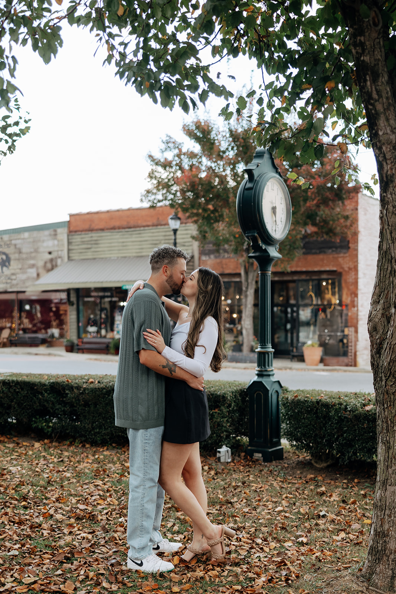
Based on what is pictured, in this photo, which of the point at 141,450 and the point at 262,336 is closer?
the point at 141,450

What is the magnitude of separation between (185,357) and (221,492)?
8.02 ft

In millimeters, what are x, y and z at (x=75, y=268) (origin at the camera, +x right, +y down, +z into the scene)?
(-6300, -1484, 27625)

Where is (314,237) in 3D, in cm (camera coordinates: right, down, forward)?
(454, -233, 2081)

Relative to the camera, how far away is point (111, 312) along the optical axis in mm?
27469

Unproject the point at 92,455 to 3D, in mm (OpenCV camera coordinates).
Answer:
(-1353, 2024, 6848)

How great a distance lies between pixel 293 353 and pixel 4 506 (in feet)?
58.4

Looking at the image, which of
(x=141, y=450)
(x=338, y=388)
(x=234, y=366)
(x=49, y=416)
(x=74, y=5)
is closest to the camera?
(x=141, y=450)

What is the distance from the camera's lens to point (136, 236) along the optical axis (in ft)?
87.0

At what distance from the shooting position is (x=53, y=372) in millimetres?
16562

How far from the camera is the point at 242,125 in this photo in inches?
765

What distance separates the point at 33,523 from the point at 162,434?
1726 millimetres

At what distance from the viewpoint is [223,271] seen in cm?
2423

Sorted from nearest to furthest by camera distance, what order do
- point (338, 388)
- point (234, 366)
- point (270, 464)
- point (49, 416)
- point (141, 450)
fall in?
point (141, 450) < point (270, 464) < point (49, 416) < point (338, 388) < point (234, 366)

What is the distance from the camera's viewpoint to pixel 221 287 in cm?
391

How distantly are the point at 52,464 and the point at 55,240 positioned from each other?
79.3 feet

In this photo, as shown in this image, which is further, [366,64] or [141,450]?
[141,450]

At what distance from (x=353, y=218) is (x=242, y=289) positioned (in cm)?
555

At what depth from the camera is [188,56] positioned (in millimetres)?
4043

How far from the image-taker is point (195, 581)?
3.50m

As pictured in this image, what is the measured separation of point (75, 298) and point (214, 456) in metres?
22.8

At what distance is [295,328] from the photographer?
22391mm

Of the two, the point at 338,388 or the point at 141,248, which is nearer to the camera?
the point at 338,388
